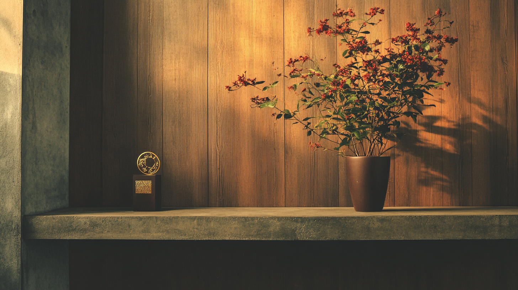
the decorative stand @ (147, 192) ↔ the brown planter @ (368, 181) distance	2 ft
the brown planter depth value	4 ft
